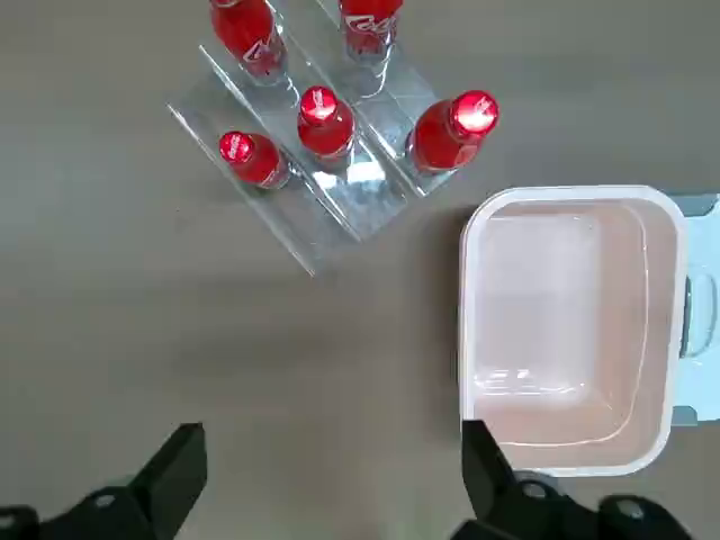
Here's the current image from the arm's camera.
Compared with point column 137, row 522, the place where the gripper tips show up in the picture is higher.
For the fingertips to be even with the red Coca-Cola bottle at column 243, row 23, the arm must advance 22.7 centimetres.
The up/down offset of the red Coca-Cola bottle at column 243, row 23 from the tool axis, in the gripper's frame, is 23.4 centimetres up.
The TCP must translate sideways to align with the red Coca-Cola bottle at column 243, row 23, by 8.9 centimetres to the left.
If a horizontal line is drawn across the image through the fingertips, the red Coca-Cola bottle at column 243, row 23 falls above it.
